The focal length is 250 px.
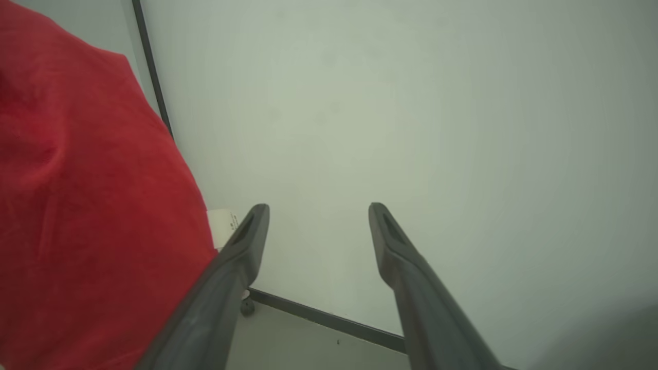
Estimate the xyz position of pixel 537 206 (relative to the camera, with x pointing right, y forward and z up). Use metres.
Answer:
(0.336, 0.402, -0.003)

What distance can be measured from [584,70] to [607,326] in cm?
43.0

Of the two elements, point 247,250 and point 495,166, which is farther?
point 495,166

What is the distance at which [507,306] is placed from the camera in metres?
0.483

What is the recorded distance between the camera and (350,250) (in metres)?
0.600

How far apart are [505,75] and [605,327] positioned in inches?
18.47

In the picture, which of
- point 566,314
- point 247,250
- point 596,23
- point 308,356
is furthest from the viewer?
point 308,356

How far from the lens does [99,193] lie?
0.132 meters

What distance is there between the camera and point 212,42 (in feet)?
1.822

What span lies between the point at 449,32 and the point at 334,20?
192 mm

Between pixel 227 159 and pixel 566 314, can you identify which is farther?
pixel 227 159

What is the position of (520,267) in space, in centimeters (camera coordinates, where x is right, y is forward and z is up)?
(34.2, 44.7, -11.4)

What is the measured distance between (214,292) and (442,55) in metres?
0.452

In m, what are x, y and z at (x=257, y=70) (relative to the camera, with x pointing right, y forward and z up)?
(-0.157, 0.534, 0.289)

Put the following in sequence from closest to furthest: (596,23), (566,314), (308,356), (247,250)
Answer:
(247,250) → (596,23) → (566,314) → (308,356)

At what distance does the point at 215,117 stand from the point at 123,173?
56.2 cm

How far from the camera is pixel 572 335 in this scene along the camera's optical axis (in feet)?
1.465

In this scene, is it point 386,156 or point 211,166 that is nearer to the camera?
point 386,156

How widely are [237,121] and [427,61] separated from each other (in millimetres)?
439

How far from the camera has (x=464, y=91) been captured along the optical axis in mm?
389

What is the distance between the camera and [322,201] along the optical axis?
0.588 m

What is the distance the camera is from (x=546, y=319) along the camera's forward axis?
1.502ft

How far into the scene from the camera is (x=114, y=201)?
0.454 feet
